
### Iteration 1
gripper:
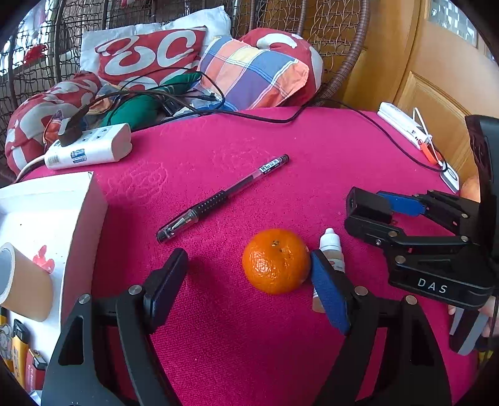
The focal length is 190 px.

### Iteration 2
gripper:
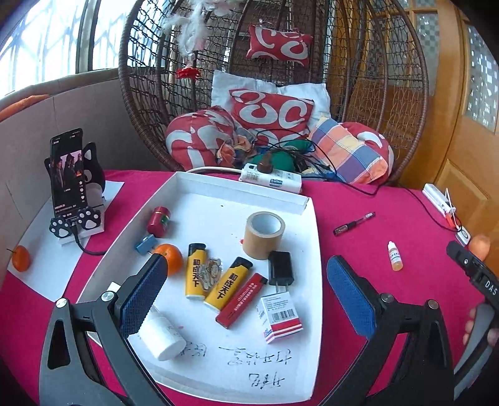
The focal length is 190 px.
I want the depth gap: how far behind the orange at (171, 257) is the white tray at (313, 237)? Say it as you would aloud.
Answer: Fifty-one millimetres.
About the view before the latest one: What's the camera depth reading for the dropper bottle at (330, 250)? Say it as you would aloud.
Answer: One hundred sixteen millimetres.
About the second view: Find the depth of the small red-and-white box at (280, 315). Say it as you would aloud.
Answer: One hundred sixty-five millimetres.
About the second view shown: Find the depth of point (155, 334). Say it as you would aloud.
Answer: One hundred thirty-one millimetres.
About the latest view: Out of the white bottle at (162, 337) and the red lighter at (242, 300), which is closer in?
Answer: The white bottle.
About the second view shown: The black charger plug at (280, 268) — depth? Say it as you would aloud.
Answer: Two hundred twenty-eight millimetres.
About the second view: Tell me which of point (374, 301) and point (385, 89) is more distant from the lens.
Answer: Point (385, 89).
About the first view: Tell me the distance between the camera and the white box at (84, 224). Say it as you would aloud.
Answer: Ninety-four millimetres.
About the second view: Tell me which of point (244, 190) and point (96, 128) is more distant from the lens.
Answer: Point (96, 128).
